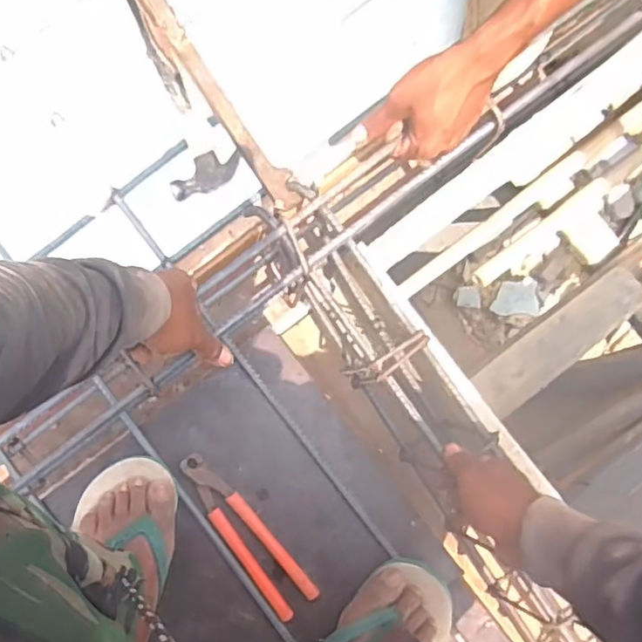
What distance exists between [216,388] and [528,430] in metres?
1.743

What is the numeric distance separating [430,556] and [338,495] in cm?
13.3

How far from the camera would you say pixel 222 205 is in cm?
74.6

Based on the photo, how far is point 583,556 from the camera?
1.460 feet

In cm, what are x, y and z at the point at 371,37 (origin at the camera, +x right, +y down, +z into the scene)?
(5.0, -33.2, 81.0)

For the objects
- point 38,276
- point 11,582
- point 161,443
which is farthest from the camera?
point 161,443

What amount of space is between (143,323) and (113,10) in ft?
1.674

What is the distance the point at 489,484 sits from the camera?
533 millimetres

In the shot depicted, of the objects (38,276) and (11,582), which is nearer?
(11,582)

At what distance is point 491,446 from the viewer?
25.26 inches

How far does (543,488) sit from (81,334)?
0.526 meters

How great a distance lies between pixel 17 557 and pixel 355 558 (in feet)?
1.625

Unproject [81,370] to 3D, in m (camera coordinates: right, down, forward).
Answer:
(-0.157, 0.032, 0.370)

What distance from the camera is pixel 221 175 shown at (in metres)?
0.742

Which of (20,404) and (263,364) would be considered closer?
(20,404)

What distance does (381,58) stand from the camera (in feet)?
2.647

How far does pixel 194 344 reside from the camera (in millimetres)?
532

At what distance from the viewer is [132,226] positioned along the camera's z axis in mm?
726

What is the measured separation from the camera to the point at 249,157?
2.169 feet

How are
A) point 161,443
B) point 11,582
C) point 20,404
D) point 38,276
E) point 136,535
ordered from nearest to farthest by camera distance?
point 11,582 → point 20,404 → point 38,276 → point 136,535 → point 161,443

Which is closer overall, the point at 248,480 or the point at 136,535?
the point at 136,535

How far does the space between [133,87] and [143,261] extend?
8.33 inches

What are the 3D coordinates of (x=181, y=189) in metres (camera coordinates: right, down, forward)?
(-0.172, -0.153, 0.735)
